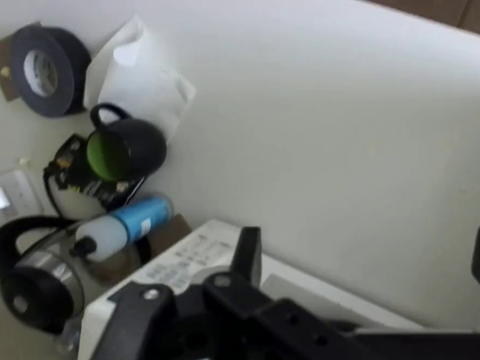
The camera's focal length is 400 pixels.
Question: Can you estimate how wide the bottle at column 111, row 231 actually is?
Answer: Somewhere near 58 millimetres.

Question: Report the longest visible dimension of the bottle at column 111, row 231.
Answer: 188 millimetres, roughly.

Question: please estimate depth for the bottle at column 111, row 231
Answer: It's roughly 630 millimetres from the lens.

